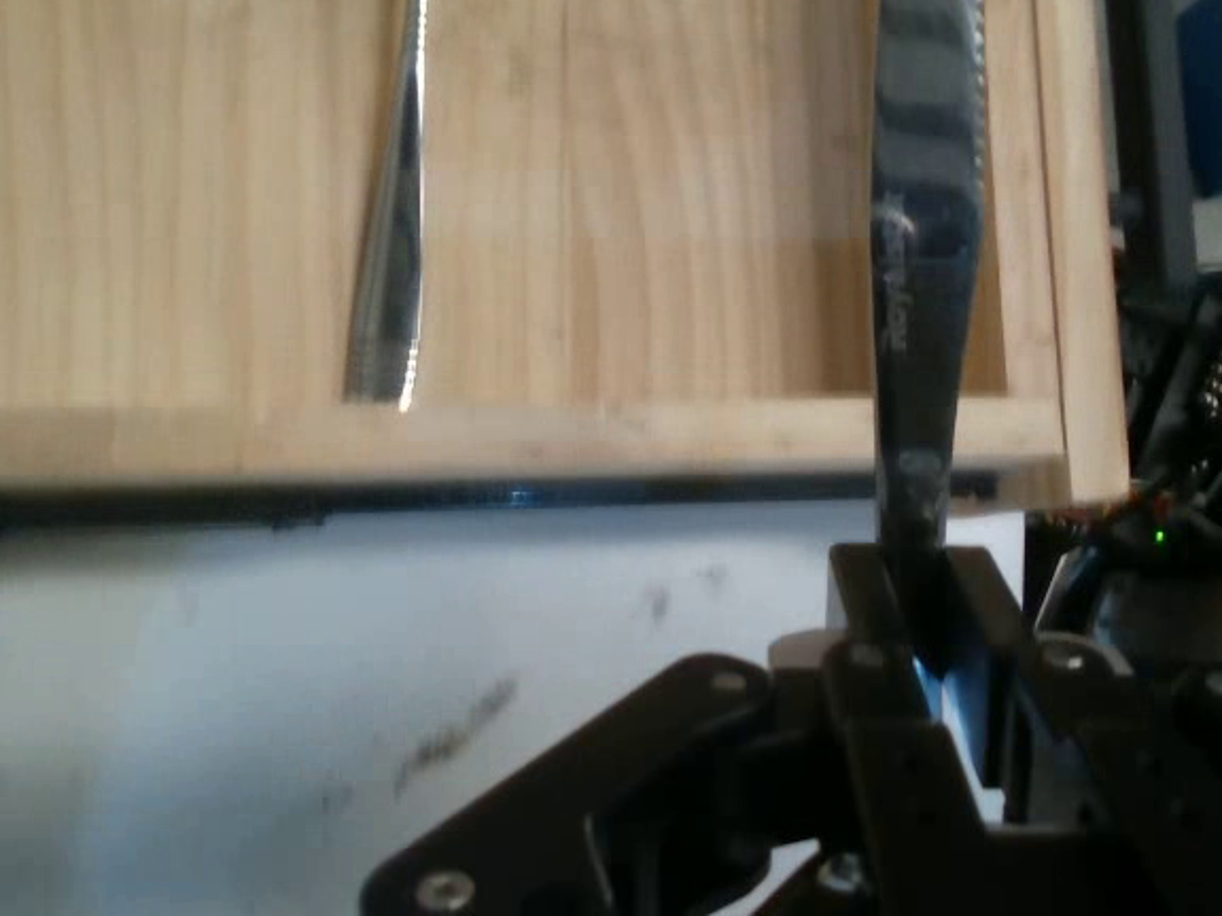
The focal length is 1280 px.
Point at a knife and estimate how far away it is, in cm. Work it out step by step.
Location: (930, 259)
Endpoints: (870, 227), (981, 229)
Span in pixels = √((981 − 870)² + (229 − 227)²) = 111 px
Physical span ≈ 1.4 cm
Distance = focal length × physical span ÷ span in pixels = 1280 × 1.4 ÷ 111 = 16.1 cm
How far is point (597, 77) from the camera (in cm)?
42.0
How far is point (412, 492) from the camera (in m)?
0.34
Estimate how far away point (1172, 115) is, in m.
0.41
